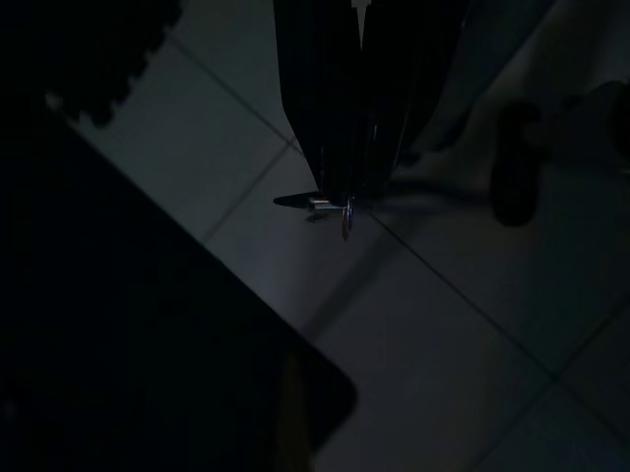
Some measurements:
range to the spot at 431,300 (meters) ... 0.668
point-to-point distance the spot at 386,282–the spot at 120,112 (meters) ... 0.604
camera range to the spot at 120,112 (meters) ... 0.758
